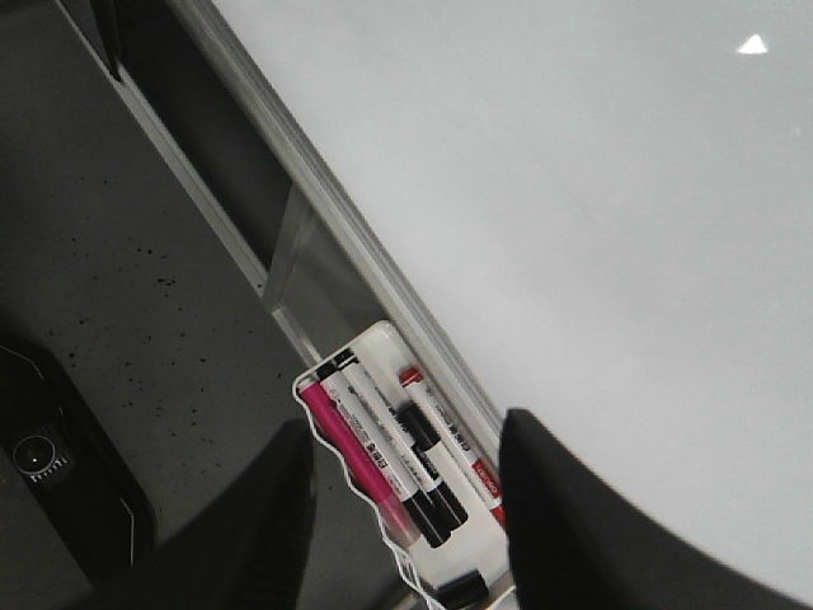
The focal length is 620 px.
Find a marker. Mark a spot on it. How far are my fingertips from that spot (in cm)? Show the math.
Where the fingertips would meet: pixel (415, 460), depth ≈ 11.7 cm
Marker: pixel (402, 530), depth ≈ 42.1 cm
Forward = object depth - fingertip depth = 42.1 - 11.7 = 30.4 cm
Right of the fingertips ≈ -0.7 cm
Down from the fingertips ≈ 12.9 cm
Straight-line distance = √(forward² + right² + down²) = √(30.4² + (-0.7)² + 12.9²) = 33.0 cm
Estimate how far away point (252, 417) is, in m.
1.065
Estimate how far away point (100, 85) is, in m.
1.140
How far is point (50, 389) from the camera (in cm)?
91.5
